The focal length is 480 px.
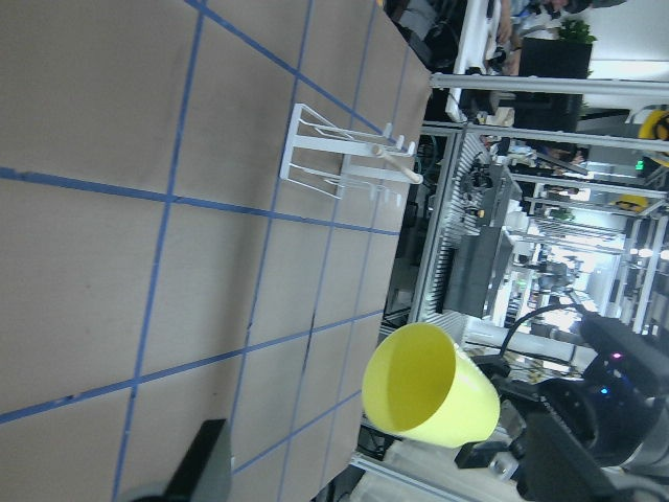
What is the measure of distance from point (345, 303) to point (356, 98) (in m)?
0.485

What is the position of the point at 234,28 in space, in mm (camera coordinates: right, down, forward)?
(-139, -304, 657)

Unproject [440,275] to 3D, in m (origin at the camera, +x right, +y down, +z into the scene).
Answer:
(0.448, 0.098, 2.103)

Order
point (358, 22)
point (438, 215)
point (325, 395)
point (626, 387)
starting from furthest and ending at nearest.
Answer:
point (438, 215) > point (325, 395) > point (358, 22) > point (626, 387)

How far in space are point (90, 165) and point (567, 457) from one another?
1.699 feet

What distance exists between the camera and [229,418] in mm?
837

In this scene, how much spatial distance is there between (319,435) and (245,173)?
75.8 centimetres

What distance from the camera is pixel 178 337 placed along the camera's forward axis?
2.229ft

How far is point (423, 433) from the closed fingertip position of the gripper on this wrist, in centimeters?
15.9

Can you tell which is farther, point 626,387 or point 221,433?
point 626,387

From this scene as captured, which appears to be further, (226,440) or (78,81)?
(78,81)

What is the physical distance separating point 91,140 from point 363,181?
0.718 m

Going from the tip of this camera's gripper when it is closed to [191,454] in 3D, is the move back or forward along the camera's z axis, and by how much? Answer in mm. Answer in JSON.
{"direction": "back", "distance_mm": 37}

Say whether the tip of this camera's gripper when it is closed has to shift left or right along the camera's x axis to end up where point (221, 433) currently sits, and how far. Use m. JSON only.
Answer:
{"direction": "left", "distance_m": 0.045}

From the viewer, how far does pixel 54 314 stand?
1.647 feet

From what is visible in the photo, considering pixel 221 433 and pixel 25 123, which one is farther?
pixel 25 123

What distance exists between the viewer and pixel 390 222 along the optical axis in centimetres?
136.9

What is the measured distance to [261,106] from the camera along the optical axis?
744 mm

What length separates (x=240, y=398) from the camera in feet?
2.813

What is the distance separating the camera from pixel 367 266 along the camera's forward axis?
4.192ft

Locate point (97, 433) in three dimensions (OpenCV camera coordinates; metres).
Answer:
(-0.289, 0.218, 0.584)

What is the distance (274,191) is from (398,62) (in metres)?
0.576

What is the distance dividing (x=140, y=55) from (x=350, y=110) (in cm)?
54.6

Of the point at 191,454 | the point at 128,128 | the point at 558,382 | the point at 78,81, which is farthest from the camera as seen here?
the point at 128,128

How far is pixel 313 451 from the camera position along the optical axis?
1195mm

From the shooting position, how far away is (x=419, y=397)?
32.5 centimetres

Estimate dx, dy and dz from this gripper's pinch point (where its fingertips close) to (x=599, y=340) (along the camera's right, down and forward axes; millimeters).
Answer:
(194, 11, 222)
